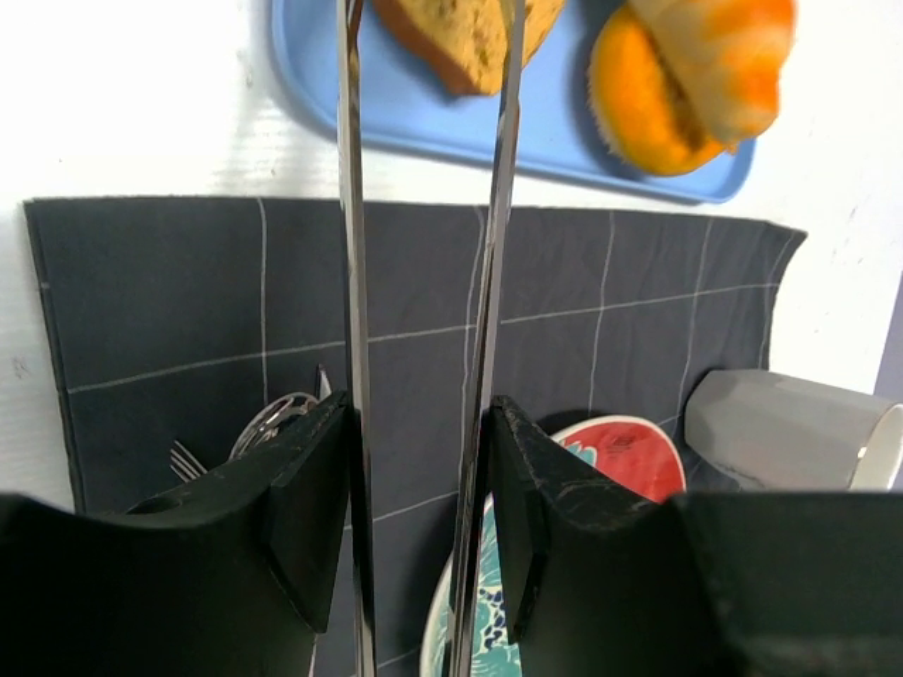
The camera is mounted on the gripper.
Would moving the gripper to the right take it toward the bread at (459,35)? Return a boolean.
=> true
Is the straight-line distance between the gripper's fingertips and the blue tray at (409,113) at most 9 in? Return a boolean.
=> true
